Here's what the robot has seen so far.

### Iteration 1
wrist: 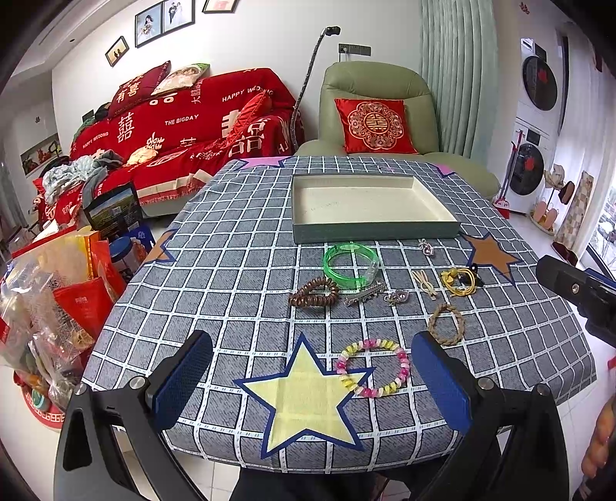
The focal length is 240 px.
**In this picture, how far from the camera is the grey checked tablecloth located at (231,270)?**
~0.318 metres.


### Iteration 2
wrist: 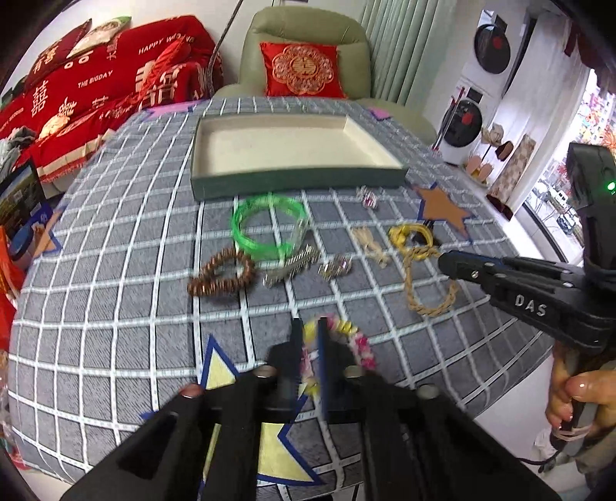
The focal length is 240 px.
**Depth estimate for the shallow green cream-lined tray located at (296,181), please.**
~0.262 metres.

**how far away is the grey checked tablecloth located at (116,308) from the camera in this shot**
~0.151 metres.

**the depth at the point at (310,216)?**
~0.253 metres.

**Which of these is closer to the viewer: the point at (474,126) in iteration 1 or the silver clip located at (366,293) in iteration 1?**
The silver clip located at (366,293) in iteration 1.


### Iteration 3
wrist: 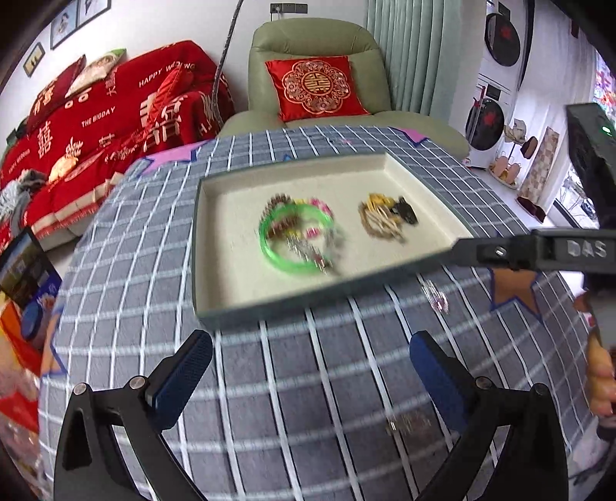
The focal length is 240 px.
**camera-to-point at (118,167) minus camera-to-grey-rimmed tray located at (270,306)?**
~0.526 metres.

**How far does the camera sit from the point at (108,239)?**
~0.253 metres.

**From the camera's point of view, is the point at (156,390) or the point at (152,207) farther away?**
The point at (152,207).

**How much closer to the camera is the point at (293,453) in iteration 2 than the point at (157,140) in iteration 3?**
0.554 metres.

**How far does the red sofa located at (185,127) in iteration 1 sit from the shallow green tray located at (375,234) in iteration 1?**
~1.765 metres.

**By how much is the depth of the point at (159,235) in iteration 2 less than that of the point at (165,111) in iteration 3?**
0.411 metres.

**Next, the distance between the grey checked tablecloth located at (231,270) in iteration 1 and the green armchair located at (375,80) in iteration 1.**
~1.472 metres.

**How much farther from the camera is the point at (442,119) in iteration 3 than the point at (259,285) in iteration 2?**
0.705 metres.

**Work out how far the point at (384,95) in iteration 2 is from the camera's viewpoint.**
~1.124 metres.

